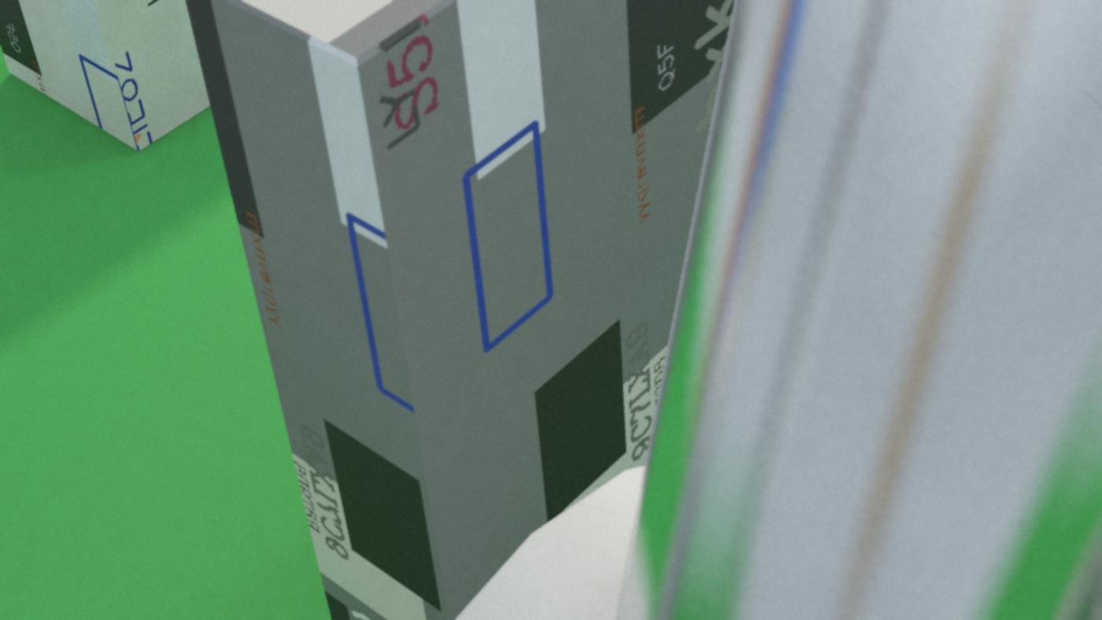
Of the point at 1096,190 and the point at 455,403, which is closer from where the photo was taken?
the point at 1096,190

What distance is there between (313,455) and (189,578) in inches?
3.38

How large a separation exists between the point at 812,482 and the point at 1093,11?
54 mm

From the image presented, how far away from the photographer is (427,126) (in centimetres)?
28.5

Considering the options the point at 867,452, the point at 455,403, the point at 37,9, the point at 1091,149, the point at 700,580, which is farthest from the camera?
the point at 37,9

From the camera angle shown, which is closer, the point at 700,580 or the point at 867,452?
the point at 867,452

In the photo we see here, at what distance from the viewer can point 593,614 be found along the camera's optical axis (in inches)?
8.97

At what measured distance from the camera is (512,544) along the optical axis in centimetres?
36.1

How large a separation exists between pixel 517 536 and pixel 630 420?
3.5 cm

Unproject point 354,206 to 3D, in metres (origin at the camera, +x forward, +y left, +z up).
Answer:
(0.289, 0.030, 0.016)

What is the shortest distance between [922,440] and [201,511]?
0.29 metres

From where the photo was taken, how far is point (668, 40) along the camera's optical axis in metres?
0.33

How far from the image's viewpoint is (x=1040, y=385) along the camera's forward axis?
0.17 meters

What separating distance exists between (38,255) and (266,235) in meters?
0.21

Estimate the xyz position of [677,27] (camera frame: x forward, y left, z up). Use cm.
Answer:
(32.7, -2.2, 4.9)

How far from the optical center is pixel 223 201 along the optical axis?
1.711 ft

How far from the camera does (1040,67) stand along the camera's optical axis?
0.486ft

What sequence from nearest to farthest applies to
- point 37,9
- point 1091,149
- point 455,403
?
point 1091,149 → point 455,403 → point 37,9

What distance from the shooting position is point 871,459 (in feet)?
0.57

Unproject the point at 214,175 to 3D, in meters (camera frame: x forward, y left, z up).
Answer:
(0.530, 0.096, 0.038)

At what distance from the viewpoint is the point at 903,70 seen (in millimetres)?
153
